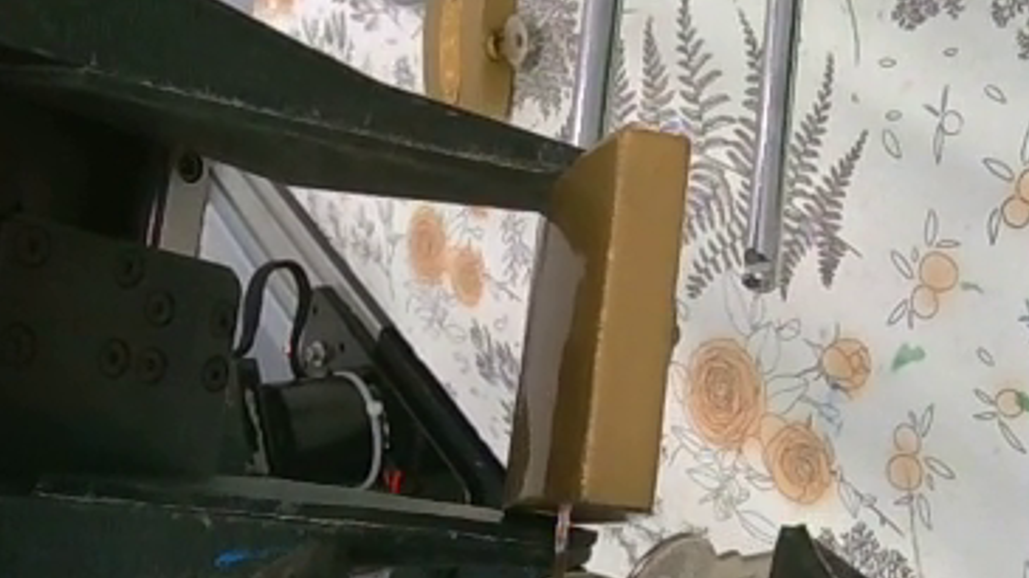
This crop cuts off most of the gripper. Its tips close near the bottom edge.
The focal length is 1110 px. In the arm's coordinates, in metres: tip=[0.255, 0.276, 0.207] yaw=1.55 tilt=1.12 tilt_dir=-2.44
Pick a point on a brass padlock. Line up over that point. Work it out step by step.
Brass padlock: pixel (477, 43)
Spot straight below the gripper: (570, 555)
Error right in the image ≈ -0.294 m
Error up in the image ≈ 0.132 m
Image right, in the arm's axes = (cos(yaw), sin(yaw)) = (cos(1.55), sin(1.55)) = (0.021, 1.000)
Image up, in the arm's axes = (-sin(yaw), cos(yaw)) = (-1.000, 0.021)
Move = error right × image right + error up × image up = -0.294 × (0.021, 1.000) + 0.132 × (-1.000, 0.021) = (-0.138, -0.291) m
Goal = tip + move = (0.255, 0.276) + (-0.138, -0.291) = (0.117, -0.015) m
Distance to move = √((-0.138)² + (-0.291)²) = 0.322 m
Lined up to begin with (within 0.02 m)? 0.322 ≥ 0.02, so no
